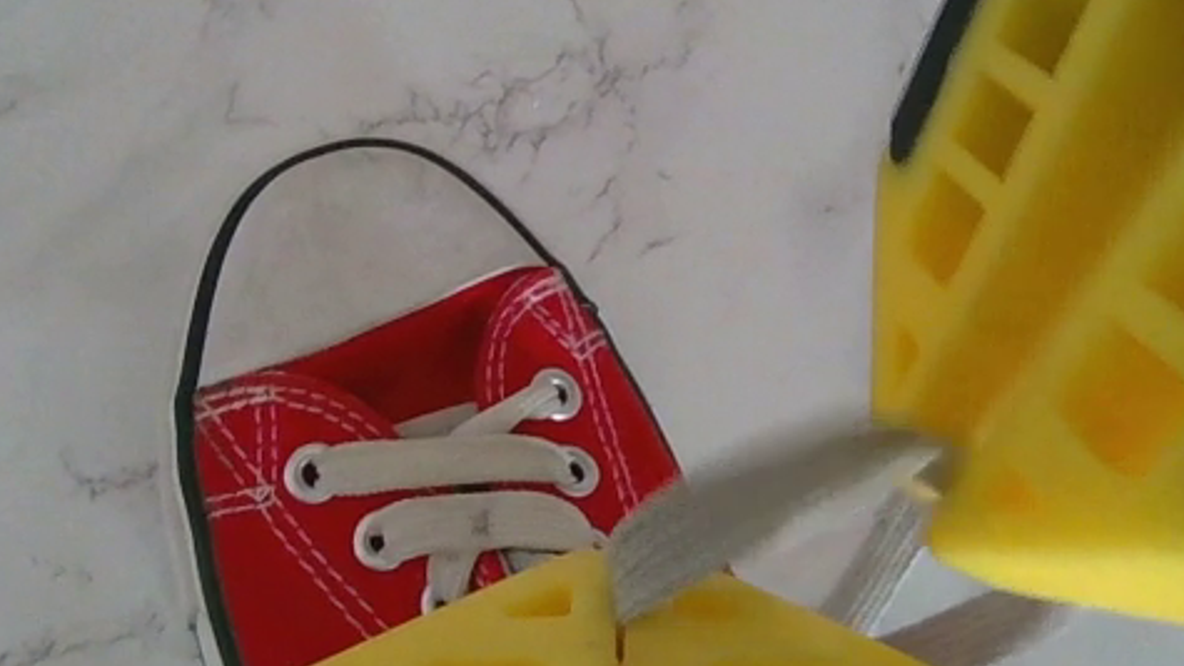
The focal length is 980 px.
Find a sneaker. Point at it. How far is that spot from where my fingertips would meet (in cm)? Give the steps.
Where the fingertips would meet: pixel (619, 607), depth ≈ 9.5 cm
Sneaker: pixel (417, 417), depth ≈ 17.3 cm
Ahead = object depth − fingertip depth = 17.3 − 9.5 = 7.8 cm
Right of the fingertips ≈ -3.5 cm
Down from the fingertips ≈ -0.9 cm
Straight-line distance = √(ahead² + right² + down²) = √(7.8² + (-3.5)² + (-0.9)²) = 8.6 cm
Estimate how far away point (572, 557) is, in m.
0.089
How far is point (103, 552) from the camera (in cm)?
18.4
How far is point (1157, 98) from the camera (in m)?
0.089
